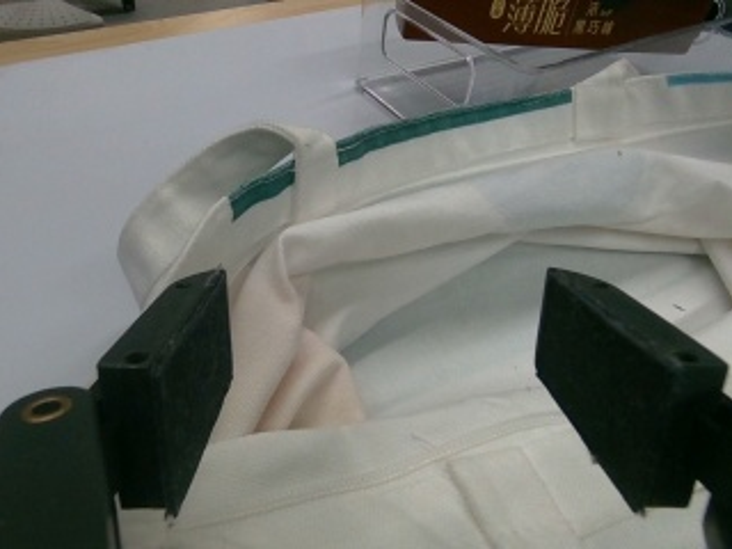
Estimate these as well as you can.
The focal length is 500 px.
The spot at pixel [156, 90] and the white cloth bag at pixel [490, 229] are 27.5cm apart.
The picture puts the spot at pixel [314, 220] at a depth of 18.4cm.
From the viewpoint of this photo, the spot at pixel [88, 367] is 19.6cm away.
